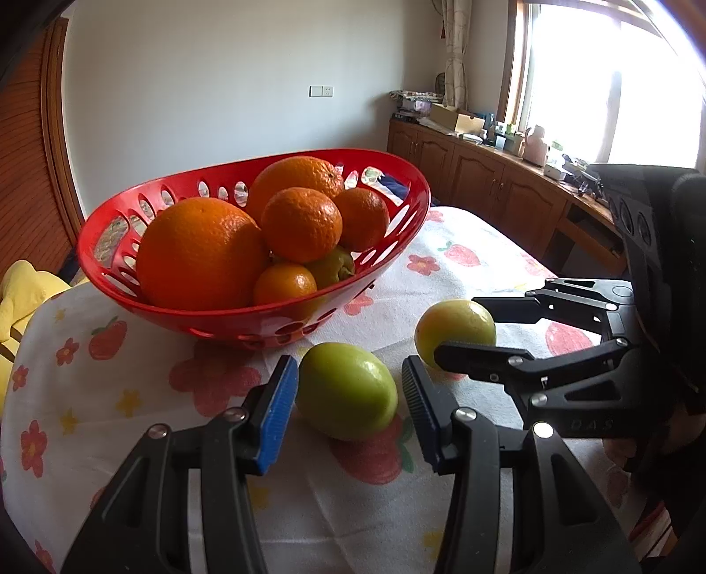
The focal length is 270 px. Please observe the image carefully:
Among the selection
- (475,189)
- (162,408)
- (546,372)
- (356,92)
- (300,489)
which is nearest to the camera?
(546,372)

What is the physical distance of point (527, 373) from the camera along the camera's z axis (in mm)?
96

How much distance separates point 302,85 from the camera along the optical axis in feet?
4.775

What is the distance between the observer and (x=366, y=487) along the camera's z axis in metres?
0.119

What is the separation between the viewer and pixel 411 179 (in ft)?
0.606

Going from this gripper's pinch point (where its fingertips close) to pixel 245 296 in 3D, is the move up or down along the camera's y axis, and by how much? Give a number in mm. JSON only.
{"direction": "up", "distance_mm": 33}

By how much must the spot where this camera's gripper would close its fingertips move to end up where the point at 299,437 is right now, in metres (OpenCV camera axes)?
(-0.029, 0.048, 0.008)

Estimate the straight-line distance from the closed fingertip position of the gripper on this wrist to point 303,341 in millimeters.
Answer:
70

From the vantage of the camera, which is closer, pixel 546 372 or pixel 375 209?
pixel 546 372

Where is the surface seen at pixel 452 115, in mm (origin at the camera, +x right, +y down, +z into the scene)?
(630, -1096, 1323)

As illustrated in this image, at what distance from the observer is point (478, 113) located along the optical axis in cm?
145.9

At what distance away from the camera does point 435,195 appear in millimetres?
1692

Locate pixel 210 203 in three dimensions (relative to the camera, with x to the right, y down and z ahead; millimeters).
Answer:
(-81, -51, 135)

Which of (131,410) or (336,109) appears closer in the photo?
(131,410)

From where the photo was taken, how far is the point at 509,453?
0.060 m

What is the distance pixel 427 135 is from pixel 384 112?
51.0cm

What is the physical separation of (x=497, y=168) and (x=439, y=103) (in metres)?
0.865

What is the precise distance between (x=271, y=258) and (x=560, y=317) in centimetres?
18.8

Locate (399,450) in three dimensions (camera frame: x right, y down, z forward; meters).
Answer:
(0.028, 0.090, 0.136)

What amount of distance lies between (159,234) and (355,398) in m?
0.133

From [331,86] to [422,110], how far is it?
0.676 meters

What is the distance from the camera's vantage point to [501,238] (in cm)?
34.0

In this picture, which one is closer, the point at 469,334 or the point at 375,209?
the point at 469,334

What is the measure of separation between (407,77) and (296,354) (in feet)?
7.639

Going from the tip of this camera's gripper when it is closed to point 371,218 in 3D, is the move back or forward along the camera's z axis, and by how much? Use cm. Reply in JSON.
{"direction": "forward", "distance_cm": 4.4}

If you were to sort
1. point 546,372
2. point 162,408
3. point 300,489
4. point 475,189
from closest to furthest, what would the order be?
point 546,372 → point 300,489 → point 162,408 → point 475,189

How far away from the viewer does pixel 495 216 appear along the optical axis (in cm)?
128.4
